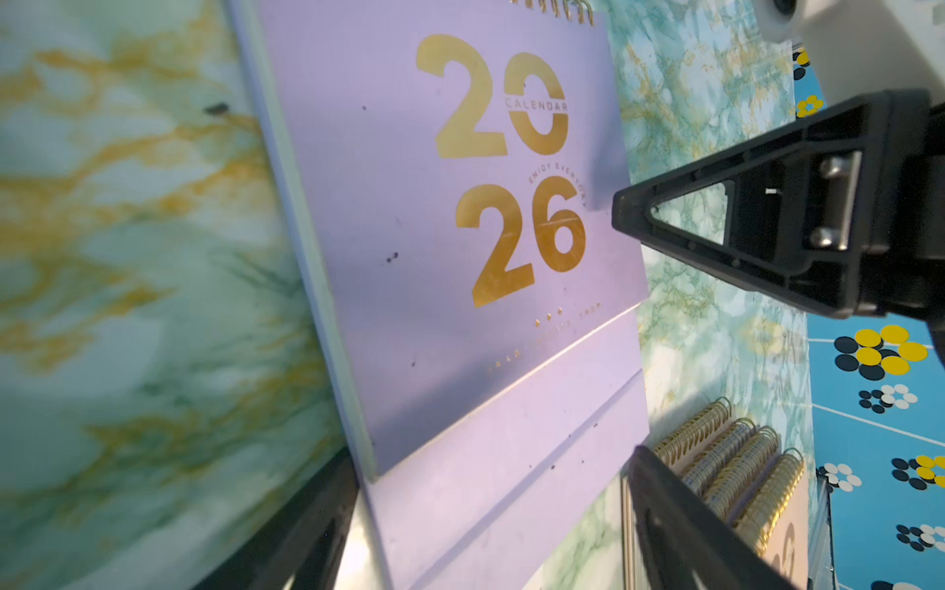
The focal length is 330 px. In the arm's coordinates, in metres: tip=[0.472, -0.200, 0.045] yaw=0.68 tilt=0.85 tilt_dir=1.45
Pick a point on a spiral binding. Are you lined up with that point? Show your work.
Spiral binding: pixel (756, 523)
Where the gripper would land, going straight down: (447, 440)
Gap right in the picture ≈ 0.170 m
Gap up in the picture ≈ -0.069 m
Picture right, in the arm's axes = (cos(yaw), sin(yaw)) = (cos(0.68), sin(0.68)) = (0.778, 0.629)
Picture up, in the arm's axes = (-sin(yaw), cos(yaw)) = (-0.629, 0.778)
Move = gap right × picture right + gap up × picture up = 0.170 × (0.778, 0.629) + (-0.069) × (-0.629, 0.778) = (0.176, 0.053) m
Target = tip + move = (0.472, -0.200) + (0.176, 0.053) = (0.648, -0.147) m
Length of the move = √(0.176² + 0.053²) = 0.184 m
Lined up (within 0.02 m)? 0.184 ≥ 0.02, so no
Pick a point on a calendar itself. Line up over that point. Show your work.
Calendar itself: pixel (444, 133)
Where the gripper would land, going straight down: (447, 440)
Gap right in the picture ≈ -0.008 m
Gap up in the picture ≈ 0.095 m
Picture right, in the arm's axes = (cos(yaw), sin(yaw)) = (cos(0.68), sin(0.68)) = (0.778, 0.629)
Picture up, in the arm's axes = (-sin(yaw), cos(yaw)) = (-0.629, 0.778)
Move = gap right × picture right + gap up × picture up = -0.008 × (0.778, 0.629) + 0.095 × (-0.629, 0.778) = (-0.066, 0.069) m
Target = tip + move = (0.472, -0.200) + (-0.066, 0.069) = (0.406, -0.131) m
Length of the move = √((-0.066)² + 0.069²) = 0.095 m
Already lined up (within 0.02 m)? 0.095 ≥ 0.02, so no
